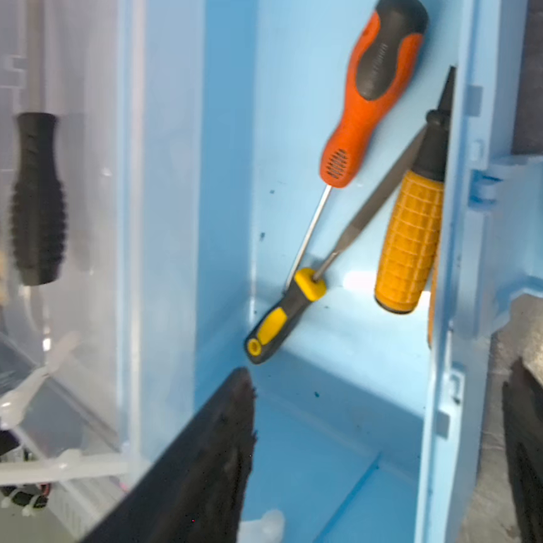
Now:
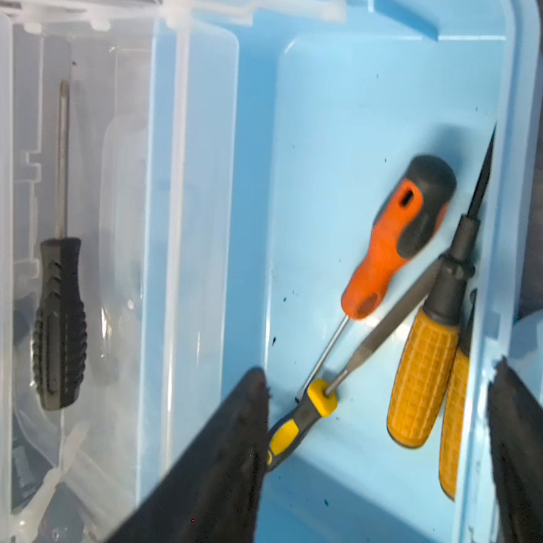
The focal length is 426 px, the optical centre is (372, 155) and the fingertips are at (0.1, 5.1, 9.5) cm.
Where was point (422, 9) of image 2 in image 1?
out of view
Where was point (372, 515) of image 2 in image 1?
[361, 400]
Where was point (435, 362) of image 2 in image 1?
[423, 219]
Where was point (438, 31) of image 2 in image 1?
out of view
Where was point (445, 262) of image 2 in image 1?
[433, 116]
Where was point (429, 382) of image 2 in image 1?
[416, 241]
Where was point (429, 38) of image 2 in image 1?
out of view
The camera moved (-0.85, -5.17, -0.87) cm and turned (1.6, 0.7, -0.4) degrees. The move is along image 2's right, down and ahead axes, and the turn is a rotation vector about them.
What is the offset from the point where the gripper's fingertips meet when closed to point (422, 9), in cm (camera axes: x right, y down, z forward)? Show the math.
Match in image 1: out of view, so can't triangulate
Depth by eye: about 16.1 cm
Right of the camera: about 1.9 cm
Down from the camera: about -5.1 cm
From the fingertips = (right, down, depth) - fingertips = (1.9, -5.1, 16.1) - (0.1, 5.1, 9.5) = (1.8, -10.2, 6.6) cm
Would the fingertips close on that exact spot? no
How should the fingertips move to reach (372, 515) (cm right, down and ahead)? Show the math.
Match in image 1: (361, 400)
Lens distortion: small, but non-square pixels can throw off triangulation
Depth by eye: about 22.1 cm
Right of the camera: about 0.0 cm
Down from the camera: about 17.5 cm
From the fingertips = (right, down, depth) - fingertips = (0.0, 17.5, 22.1) - (0.1, 5.1, 9.5) = (-0.1, 12.4, 12.6) cm
Would the fingertips close on that exact spot? no
